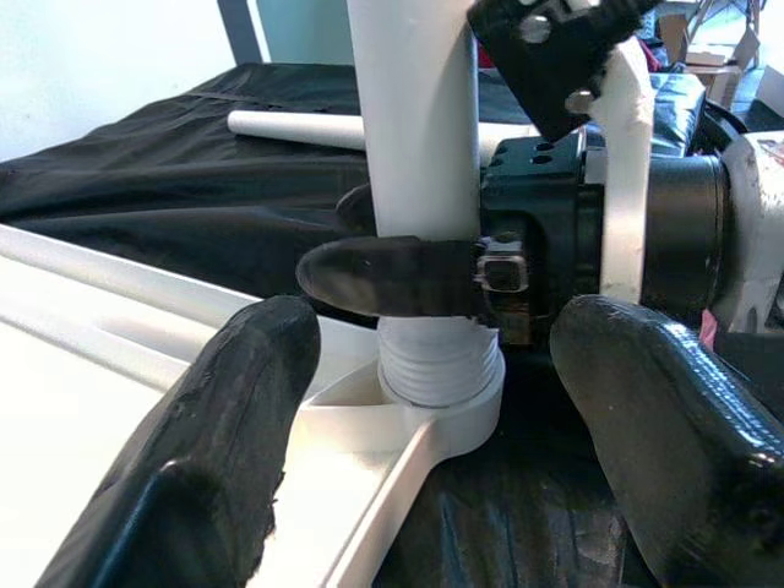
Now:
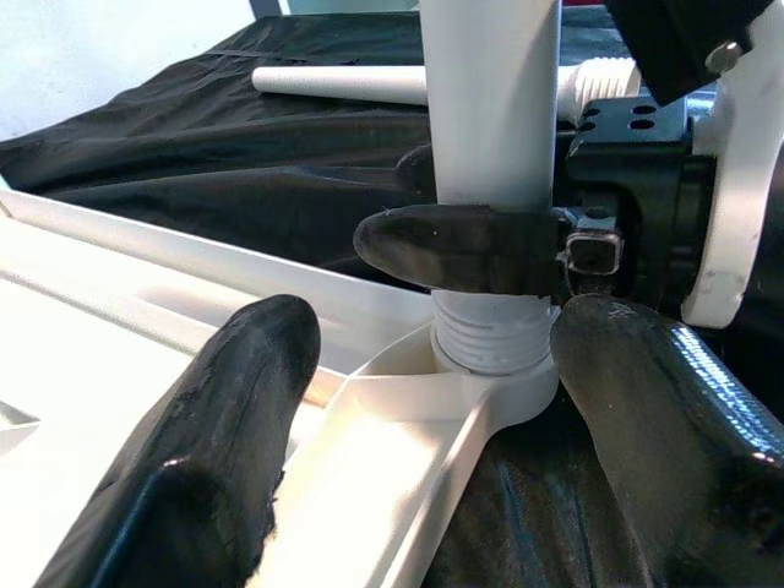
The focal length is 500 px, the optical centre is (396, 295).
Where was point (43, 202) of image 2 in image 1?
[9, 231]
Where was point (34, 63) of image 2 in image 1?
[13, 95]
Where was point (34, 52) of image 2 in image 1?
[14, 84]
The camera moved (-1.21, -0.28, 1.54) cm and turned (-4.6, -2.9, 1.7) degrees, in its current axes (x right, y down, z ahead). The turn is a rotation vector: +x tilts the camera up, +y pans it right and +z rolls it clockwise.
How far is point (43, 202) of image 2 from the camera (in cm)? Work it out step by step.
Same point in image 1: (9, 231)
Lens distortion: small
Without the rotation = (9, 231) rotated by (4.6, 2.9, -1.7) degrees = (41, 204)
Parallax in x = 41 - 43 = -2 px, too small to triangulate
Estimated depth ~ 34.7 cm
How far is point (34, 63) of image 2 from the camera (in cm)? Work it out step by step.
Same point in image 1: (13, 95)
Lens distortion: small
Without the rotation = (13, 95) rotated by (4.6, 2.9, -1.7) degrees = (33, 67)
Parallax in y = 67 - 63 = 4 px, too small to triangulate
Estimated depth ~ 57.5 cm
